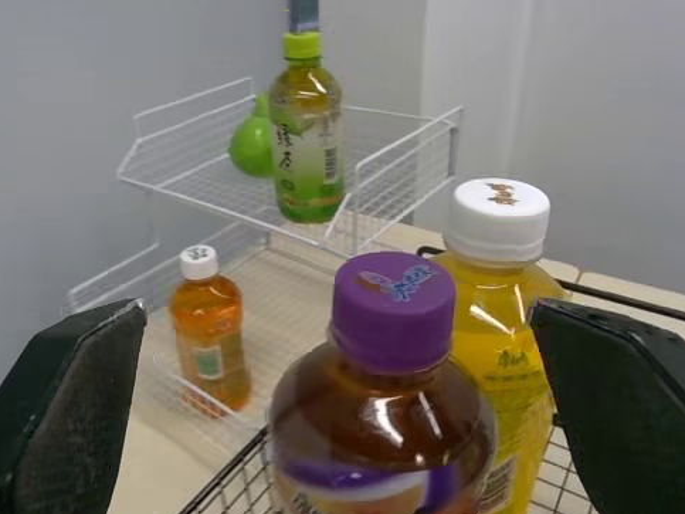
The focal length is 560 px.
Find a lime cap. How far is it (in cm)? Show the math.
Pixel: (299, 44)
Endpoints: (284, 45), (319, 45)
Size in the image = 319 − 284 = 35 px
True size ≈ 2.7 cm
Depth = focal length × true size ÷ size in the image = 560 × 2.7 ÷ 35 = 43.2 cm
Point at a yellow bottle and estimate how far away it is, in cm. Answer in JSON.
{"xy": [495, 229], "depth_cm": 17.2}
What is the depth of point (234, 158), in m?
0.577
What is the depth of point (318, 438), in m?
0.143
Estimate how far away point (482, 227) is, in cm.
17.3
